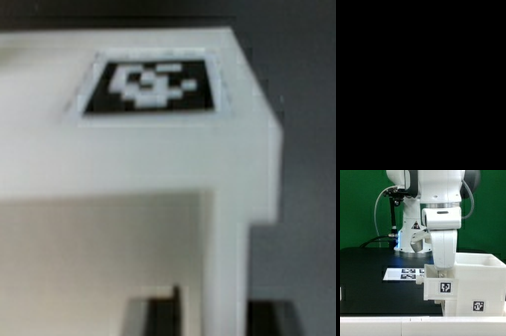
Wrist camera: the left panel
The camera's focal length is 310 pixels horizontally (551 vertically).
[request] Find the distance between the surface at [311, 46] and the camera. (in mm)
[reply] 131 mm
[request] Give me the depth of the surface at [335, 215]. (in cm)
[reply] 14.9 cm
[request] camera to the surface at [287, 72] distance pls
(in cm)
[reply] 13.4 cm
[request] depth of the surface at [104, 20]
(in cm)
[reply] 13.2 cm
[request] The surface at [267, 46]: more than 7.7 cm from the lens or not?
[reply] yes
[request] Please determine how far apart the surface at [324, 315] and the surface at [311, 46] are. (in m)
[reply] 0.083 m
